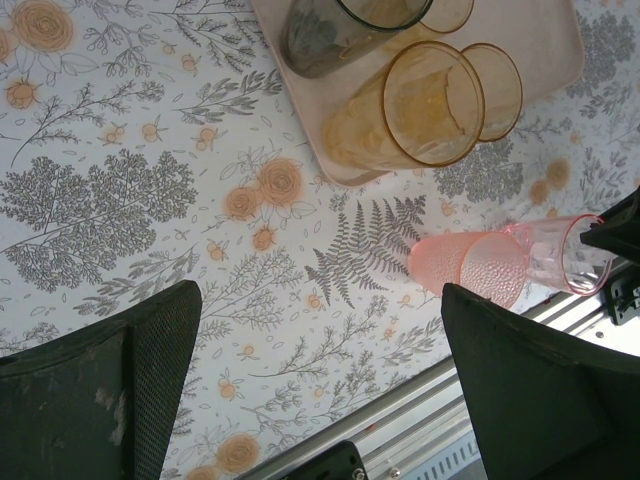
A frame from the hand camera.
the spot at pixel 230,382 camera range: 37 centimetres.
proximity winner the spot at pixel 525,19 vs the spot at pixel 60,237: The spot at pixel 60,237.
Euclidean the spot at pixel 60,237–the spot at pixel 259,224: 16 centimetres.
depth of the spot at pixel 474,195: 45 centimetres.
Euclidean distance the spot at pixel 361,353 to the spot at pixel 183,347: 31 centimetres.
